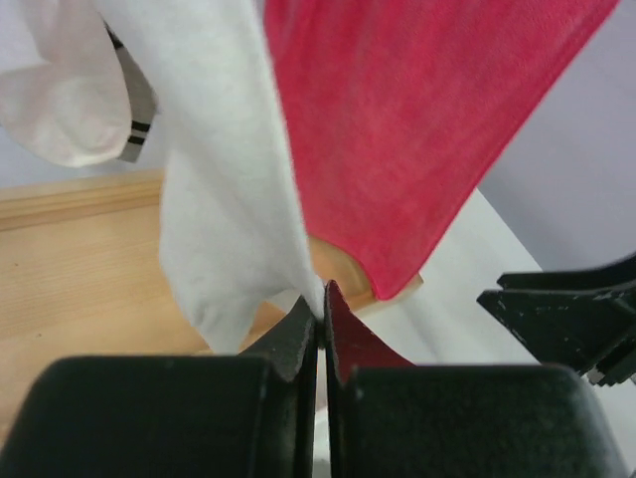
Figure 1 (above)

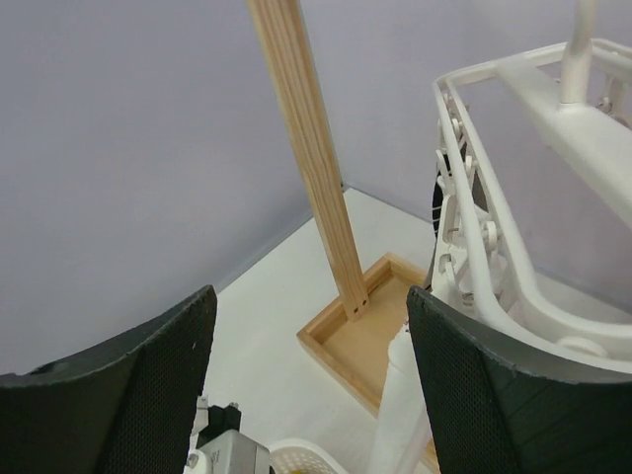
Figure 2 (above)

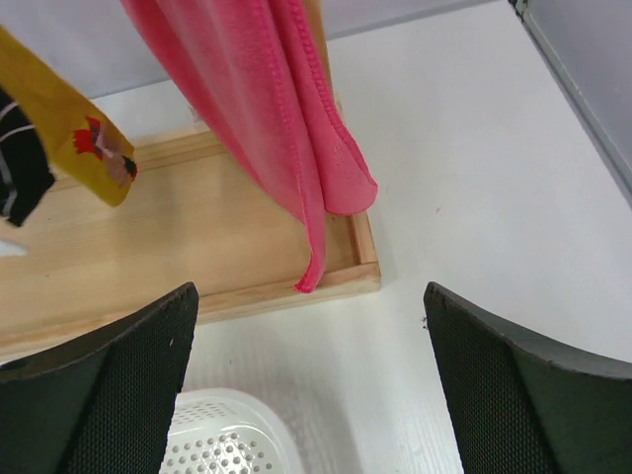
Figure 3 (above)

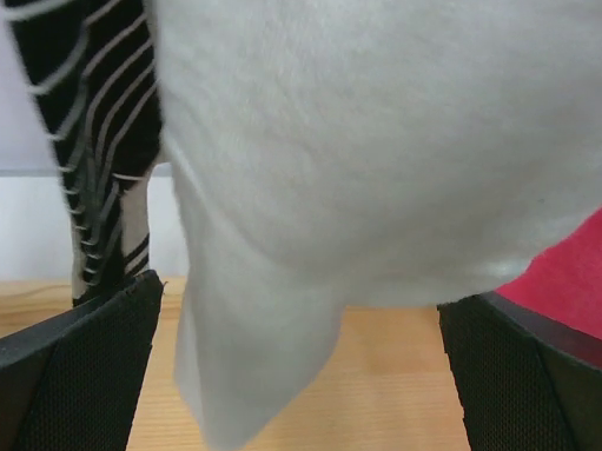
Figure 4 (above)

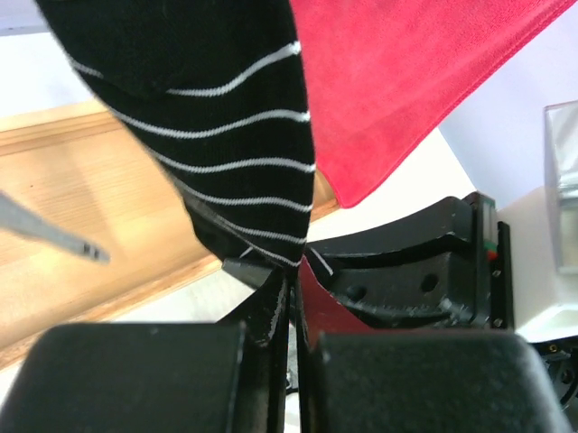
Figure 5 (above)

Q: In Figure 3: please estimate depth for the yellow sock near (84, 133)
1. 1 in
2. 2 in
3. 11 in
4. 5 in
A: 3. 11 in
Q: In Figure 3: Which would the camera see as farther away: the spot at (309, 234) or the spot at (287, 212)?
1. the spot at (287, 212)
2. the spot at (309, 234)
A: 1. the spot at (287, 212)
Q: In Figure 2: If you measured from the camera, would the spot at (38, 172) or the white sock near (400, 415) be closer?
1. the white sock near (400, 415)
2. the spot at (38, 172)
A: 1. the white sock near (400, 415)
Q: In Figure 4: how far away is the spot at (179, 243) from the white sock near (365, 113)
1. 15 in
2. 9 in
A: 1. 15 in
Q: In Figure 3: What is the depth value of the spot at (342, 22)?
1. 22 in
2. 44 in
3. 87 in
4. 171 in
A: 1. 22 in
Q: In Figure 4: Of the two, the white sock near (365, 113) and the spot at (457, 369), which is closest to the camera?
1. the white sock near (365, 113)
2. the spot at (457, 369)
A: 1. the white sock near (365, 113)
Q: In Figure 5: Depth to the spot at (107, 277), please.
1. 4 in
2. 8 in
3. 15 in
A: 3. 15 in
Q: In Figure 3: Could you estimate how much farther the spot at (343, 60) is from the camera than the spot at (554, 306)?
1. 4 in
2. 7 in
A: 2. 7 in
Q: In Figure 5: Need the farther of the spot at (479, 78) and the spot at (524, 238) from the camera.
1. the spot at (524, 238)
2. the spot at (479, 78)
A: 2. the spot at (479, 78)
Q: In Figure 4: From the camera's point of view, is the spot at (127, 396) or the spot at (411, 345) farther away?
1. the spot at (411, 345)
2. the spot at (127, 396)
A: 1. the spot at (411, 345)
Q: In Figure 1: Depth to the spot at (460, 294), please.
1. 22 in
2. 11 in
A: 1. 22 in
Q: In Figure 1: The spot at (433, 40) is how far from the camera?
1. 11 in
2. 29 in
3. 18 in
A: 1. 11 in
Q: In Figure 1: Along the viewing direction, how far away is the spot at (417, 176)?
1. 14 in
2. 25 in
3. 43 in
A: 1. 14 in
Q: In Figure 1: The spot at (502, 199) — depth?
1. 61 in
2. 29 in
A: 2. 29 in
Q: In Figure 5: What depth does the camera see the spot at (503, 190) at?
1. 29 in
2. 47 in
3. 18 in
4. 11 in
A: 1. 29 in
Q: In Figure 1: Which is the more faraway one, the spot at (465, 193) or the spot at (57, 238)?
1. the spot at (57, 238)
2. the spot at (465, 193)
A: 1. the spot at (57, 238)
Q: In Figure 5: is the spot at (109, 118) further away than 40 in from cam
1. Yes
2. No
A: 2. No
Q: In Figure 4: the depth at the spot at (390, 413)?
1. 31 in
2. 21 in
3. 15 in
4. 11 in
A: 3. 15 in
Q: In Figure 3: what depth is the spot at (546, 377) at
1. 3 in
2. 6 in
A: 1. 3 in
